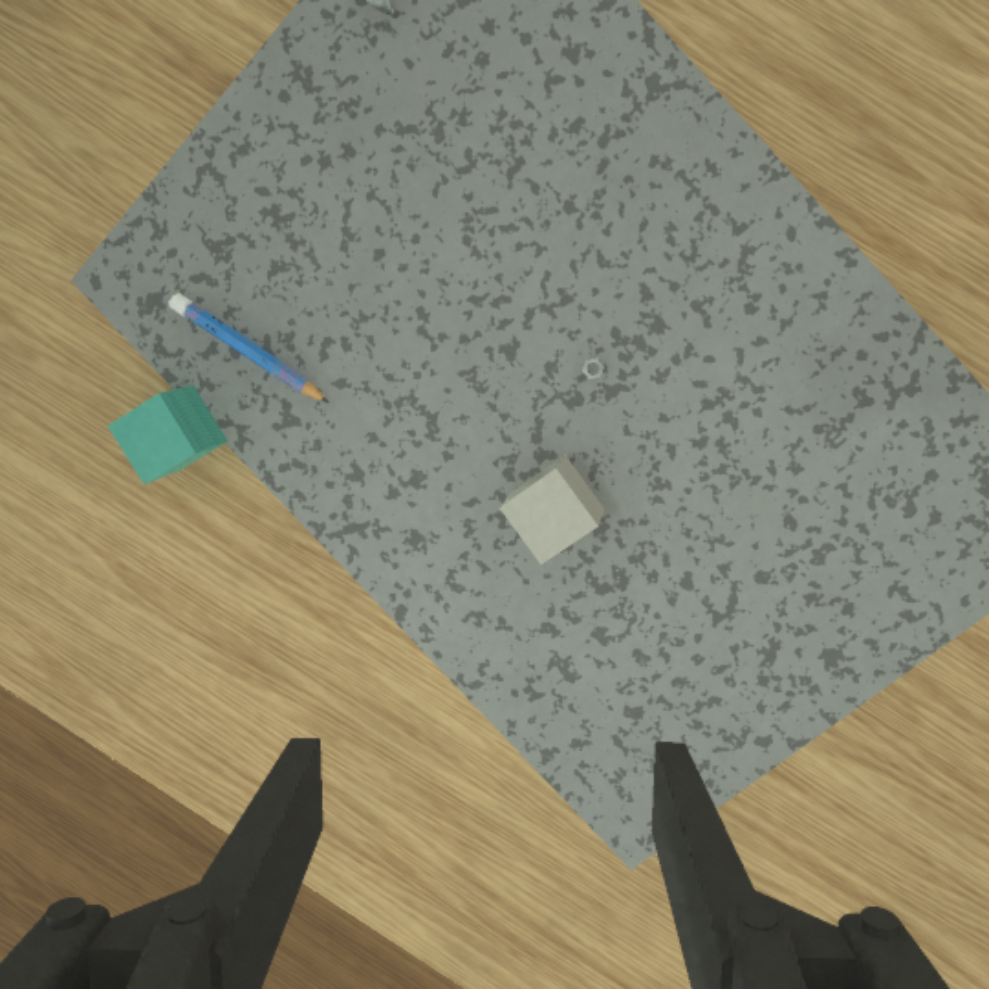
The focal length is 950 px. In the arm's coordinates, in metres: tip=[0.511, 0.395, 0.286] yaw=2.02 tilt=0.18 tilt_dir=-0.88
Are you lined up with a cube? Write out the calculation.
Cube: pixel (554, 510)
Going straight down, the gripper lands at: (617, 455)
Offset right in the picture ≈ -0.027 m
Offset up in the picture ≈ -0.021 m
Picture right, in the arm's axes = (cos(yaw), sin(yaw)) = (cos(2.02), sin(2.02)) = (-0.434, 0.901)
Picture up, in the arm's axes = (-sin(yaw), cos(yaw)) = (-0.901, -0.434)
Move = offset right · picture right + offset up · picture up = -0.027 · (-0.434, 0.901) + (-0.021) · (-0.901, -0.434) = (0.031, -0.015) m
Goal = tip + move = (0.511, 0.395) + (0.031, -0.015) = (0.542, 0.380) m
Distance to move = √(0.031² + (-0.015)²) = 0.034 m
Lined up (within 0.02 m)? 0.034 ≥ 0.02, so no
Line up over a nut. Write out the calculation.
Nut: pixel (586, 370)
Going straight down, the gripper lands at: (617, 455)
Offset right in the picture ≈ -0.016 m
Offset up in the picture ≈ 0.043 m
Picture right, in the arm's axes = (cos(yaw), sin(yaw)) = (cos(2.02), sin(2.02)) = (-0.434, 0.901)
Picture up, in the arm's axes = (-sin(yaw), cos(yaw)) = (-0.901, -0.434)
Move = offset right · picture right + offset up · picture up = -0.016 · (-0.434, 0.901) + 0.043 · (-0.901, -0.434) = (-0.032, -0.033) m
Goal = tip + move = (0.511, 0.395) + (-0.032, -0.033) = (0.479, 0.362) m
Distance to move = √((-0.032)² + (-0.033)²) = 0.046 m
Lined up before the move (within 0.02 m)? 0.046 ≥ 0.02, so no
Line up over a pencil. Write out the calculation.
Pencil: pixel (244, 347)
Going straight down, the gripper lands at: (617, 455)
Offset right in the picture ≈ -0.198 m
Offset up in the picture ≈ 0.051 m
Picture right, in the arm's axes = (cos(yaw), sin(yaw)) = (cos(2.02), sin(2.02)) = (-0.434, 0.901)
Picture up, in the arm's axes = (-sin(yaw), cos(yaw)) = (-0.901, -0.434)
Move = offset right · picture right + offset up · picture up = -0.198 · (-0.434, 0.901) + 0.051 · (-0.901, -0.434) = (0.040, -0.201) m
Goal = tip + move = (0.511, 0.395) + (0.040, -0.201) = (0.551, 0.194) m
Distance to move = √(0.040² + (-0.201)²) = 0.205 m
Lined up before the move (within 0.02 m)? 0.205 ≥ 0.02, so no
